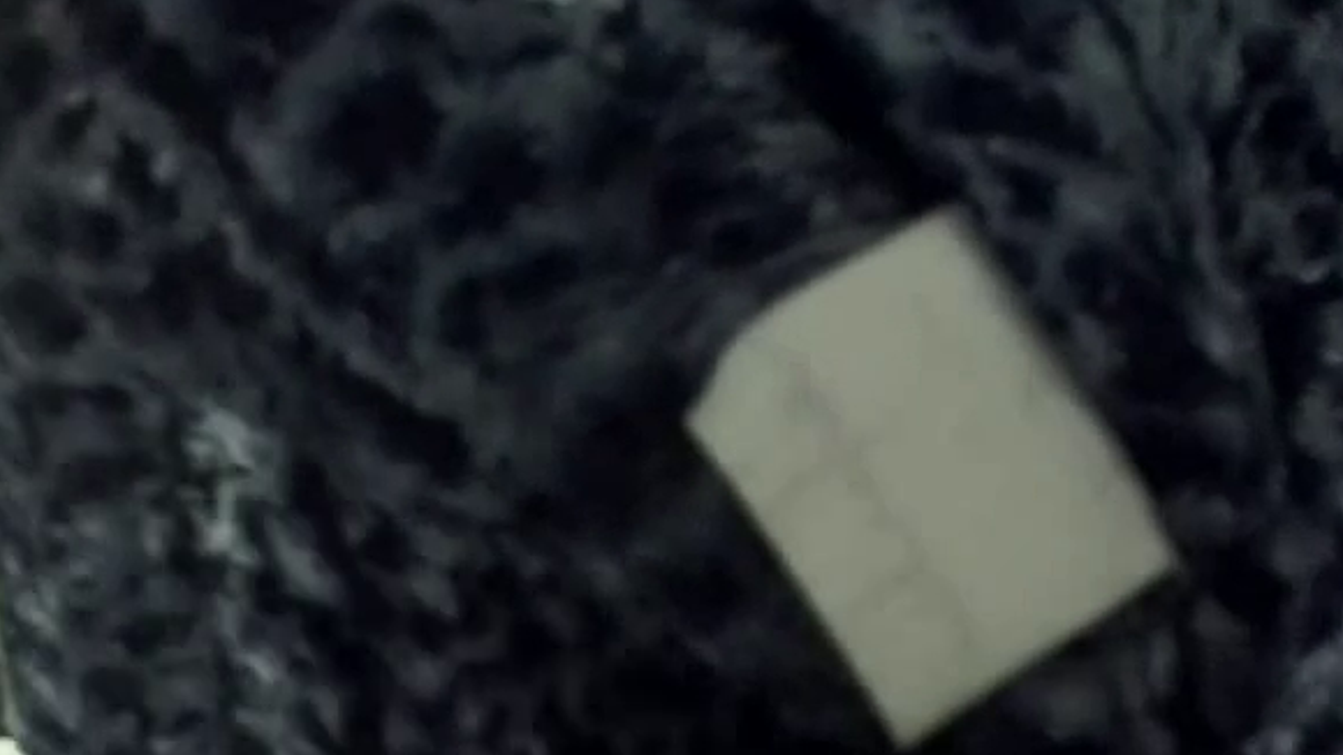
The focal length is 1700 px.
- Please report the distance between the lens and the small pale tag. [centimetres] Return JSON.
- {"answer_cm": 14.5}
- How wide should I open the fingers to get around the small pale tag in centimetres? Return JSON.
- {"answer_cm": 3.0}
